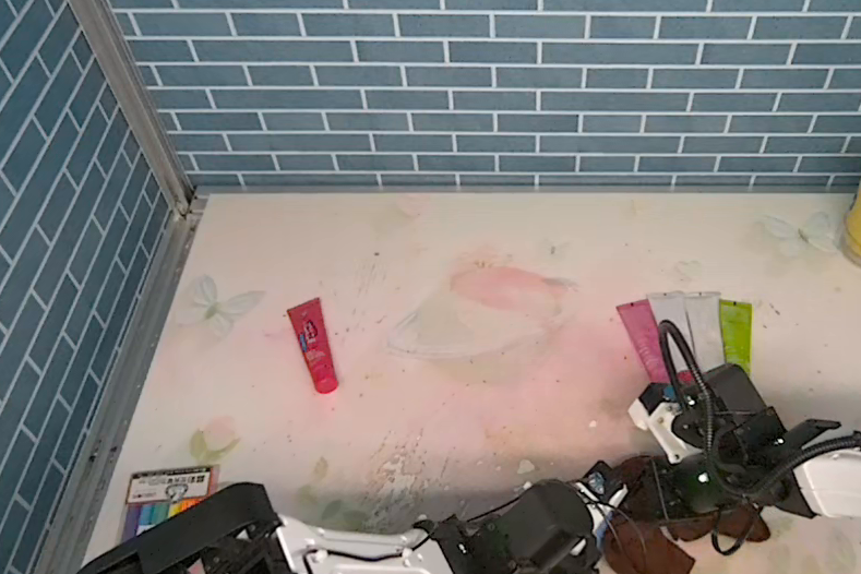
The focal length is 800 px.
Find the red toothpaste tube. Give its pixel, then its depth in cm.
(309, 322), 105.8 cm
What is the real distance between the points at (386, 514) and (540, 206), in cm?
51.6
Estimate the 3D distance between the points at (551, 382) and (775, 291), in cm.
35.1
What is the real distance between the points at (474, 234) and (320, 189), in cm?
27.8
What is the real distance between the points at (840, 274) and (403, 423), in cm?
64.4
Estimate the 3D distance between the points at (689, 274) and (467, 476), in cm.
42.4
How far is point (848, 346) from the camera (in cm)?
106.4
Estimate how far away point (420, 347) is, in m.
1.054
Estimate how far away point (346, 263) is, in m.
1.147
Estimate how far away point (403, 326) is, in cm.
107.7
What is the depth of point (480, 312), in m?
1.094
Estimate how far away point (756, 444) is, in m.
0.743
